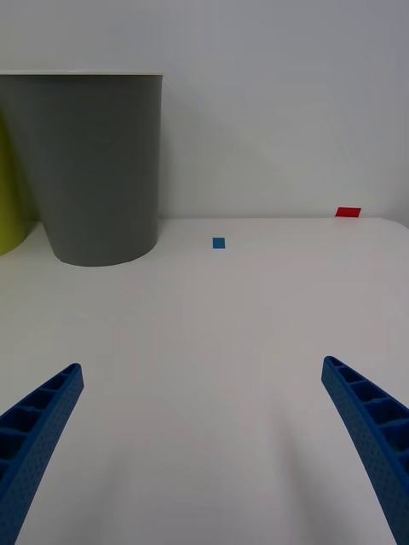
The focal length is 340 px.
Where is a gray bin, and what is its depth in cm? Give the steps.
Pixel: (91, 163)
Endpoints: (80, 75), (80, 265)
Apparent span = 265 - 75 = 190 px
Physical span ≈ 22.7 cm
Distance from the camera = focal length · physical span / apparent span = 340 · 22.7 / 190 = 40.6 cm
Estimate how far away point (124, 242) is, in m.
0.449
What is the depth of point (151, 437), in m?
0.237
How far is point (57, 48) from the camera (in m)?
0.474
